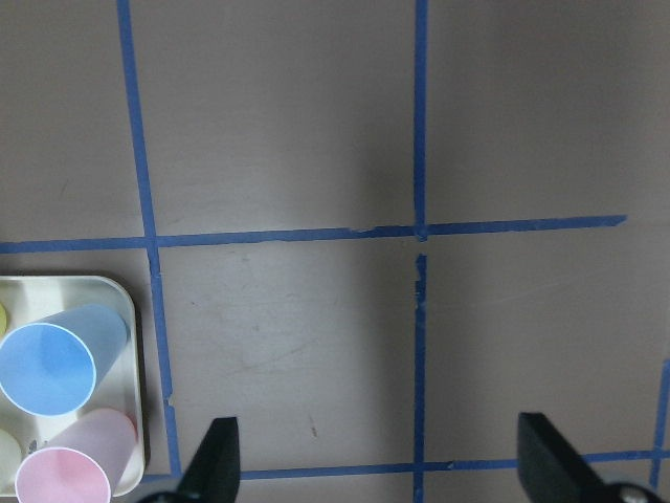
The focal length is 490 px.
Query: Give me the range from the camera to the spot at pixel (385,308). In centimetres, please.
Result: 45 centimetres
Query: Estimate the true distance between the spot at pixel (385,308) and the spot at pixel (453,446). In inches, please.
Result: 6 inches
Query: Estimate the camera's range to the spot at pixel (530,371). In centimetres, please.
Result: 47 centimetres
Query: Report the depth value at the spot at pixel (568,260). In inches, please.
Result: 18 inches
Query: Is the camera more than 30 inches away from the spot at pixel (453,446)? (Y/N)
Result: N
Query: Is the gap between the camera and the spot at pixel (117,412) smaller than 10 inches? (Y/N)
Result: N
